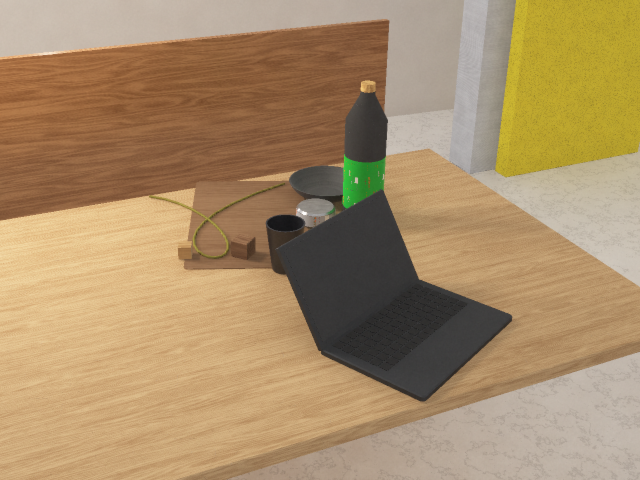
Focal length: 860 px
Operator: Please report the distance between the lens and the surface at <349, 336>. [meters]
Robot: About 1.47 metres.
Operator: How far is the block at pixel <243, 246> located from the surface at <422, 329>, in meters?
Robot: About 0.42 metres.
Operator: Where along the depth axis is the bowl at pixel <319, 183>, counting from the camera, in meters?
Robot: About 2.04 metres.
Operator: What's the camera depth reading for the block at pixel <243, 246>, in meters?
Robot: About 1.71 metres.
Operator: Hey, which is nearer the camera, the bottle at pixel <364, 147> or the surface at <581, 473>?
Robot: The bottle at pixel <364, 147>.
